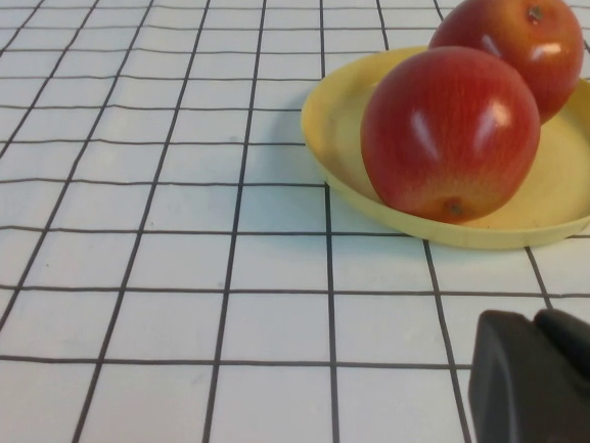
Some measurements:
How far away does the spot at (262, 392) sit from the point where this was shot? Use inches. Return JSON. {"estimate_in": 9.5}
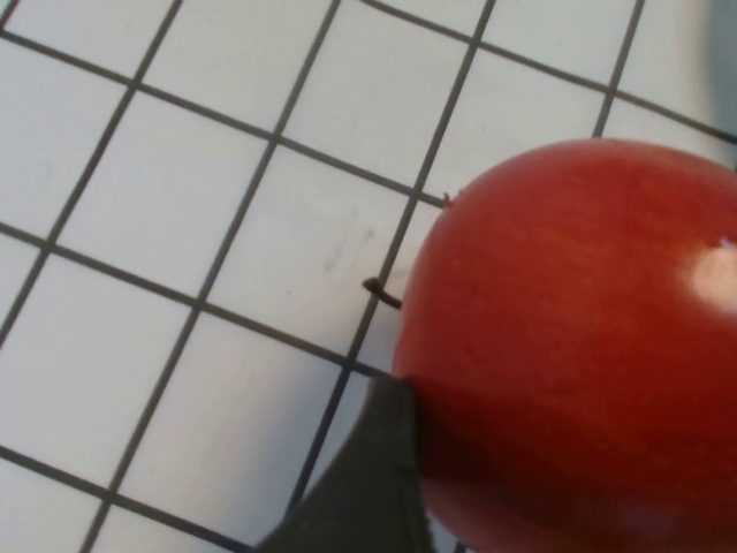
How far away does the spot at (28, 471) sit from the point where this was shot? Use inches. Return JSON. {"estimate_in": 5.7}
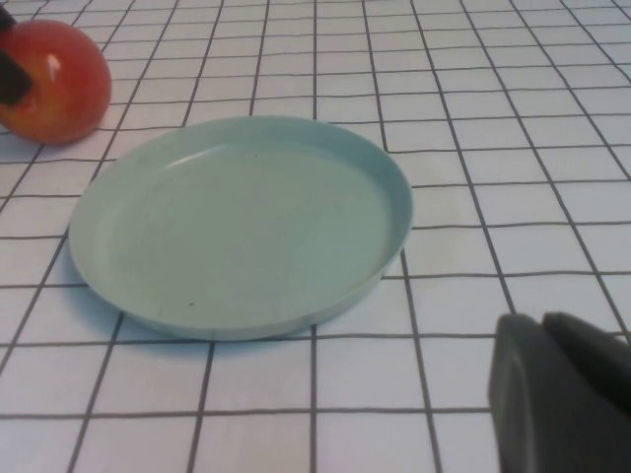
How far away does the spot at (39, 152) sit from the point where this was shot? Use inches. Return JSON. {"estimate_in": 17.4}
